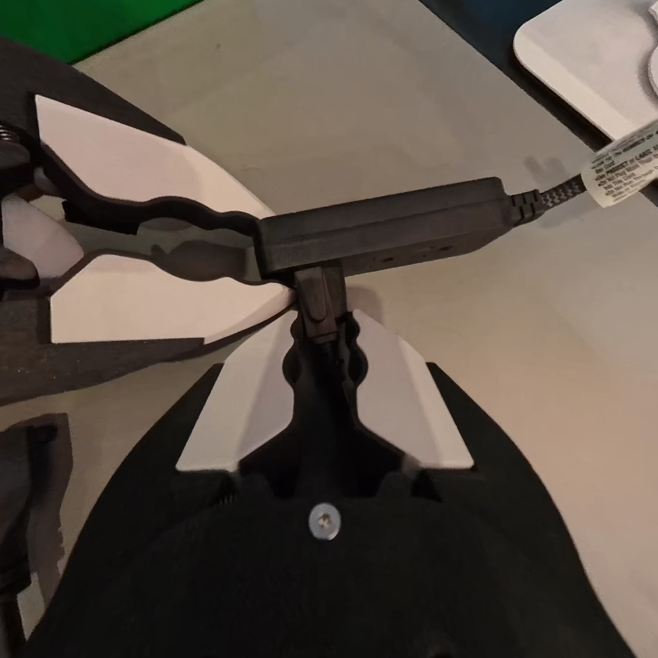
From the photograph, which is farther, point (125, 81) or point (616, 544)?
point (125, 81)

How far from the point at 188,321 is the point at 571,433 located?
0.18 meters

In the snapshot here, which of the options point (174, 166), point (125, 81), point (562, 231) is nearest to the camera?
point (174, 166)

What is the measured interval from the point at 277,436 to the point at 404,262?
11.2 centimetres

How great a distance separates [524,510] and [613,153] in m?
0.15

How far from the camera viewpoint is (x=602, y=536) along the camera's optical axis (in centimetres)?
12.6

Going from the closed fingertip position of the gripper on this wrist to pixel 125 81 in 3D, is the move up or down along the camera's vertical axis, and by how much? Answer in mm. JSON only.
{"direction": "up", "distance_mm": 161}

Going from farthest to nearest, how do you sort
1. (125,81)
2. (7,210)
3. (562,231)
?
1. (125,81)
2. (562,231)
3. (7,210)

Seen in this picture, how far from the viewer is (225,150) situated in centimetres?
17.5

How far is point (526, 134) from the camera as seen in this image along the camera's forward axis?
0.18m

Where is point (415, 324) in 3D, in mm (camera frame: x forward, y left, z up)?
(149, -47, 3)

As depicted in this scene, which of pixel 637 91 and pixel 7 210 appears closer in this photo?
pixel 7 210

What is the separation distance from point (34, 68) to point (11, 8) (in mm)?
163

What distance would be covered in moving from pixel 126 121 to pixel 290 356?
96 millimetres

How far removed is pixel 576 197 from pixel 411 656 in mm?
228

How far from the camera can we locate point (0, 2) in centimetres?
15.2

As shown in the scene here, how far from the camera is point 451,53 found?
19.5 cm

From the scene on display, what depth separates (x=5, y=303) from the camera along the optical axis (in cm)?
6.8

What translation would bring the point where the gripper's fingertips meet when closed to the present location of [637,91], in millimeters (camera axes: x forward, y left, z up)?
(36, -204, 150)

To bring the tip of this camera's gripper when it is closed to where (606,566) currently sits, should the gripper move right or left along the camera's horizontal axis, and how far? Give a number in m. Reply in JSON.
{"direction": "right", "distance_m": 0.125}

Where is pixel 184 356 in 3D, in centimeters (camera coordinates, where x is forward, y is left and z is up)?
(14.5, 7.6, -1.4)

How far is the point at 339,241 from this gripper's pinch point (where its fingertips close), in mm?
42

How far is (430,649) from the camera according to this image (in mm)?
37

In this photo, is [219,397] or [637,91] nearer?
[219,397]

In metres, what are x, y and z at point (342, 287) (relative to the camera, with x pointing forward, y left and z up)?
(0.129, -0.006, 0.020)

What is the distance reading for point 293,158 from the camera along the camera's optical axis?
174 millimetres

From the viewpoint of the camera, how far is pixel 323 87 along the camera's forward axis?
18.7 cm
